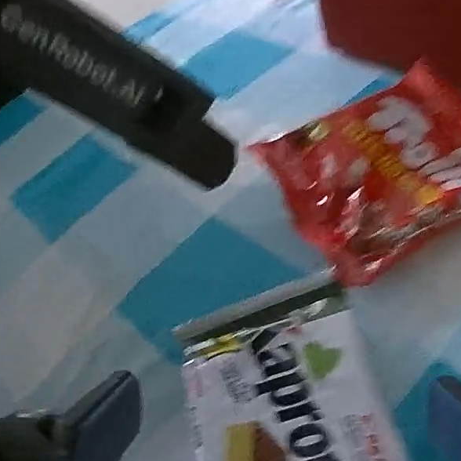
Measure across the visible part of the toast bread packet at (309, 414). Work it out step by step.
Real size ≈ 4.5 cm
Edges: (197, 458), (377, 389)
Apparent size = √((377 − 197)² + (458 − 389)²) = 193 px
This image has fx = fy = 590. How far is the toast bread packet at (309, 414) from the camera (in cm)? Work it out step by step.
Distance = focal length × real size ÷ apparent size = 590 × 4.5 ÷ 193 = 13.8 cm
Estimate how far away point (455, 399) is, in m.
0.110
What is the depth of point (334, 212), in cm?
20.9
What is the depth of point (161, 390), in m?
0.191
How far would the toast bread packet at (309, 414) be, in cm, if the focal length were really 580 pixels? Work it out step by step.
Distance = focal length × real size ÷ apparent size = 580 × 4.5 ÷ 193 = 13.5 cm
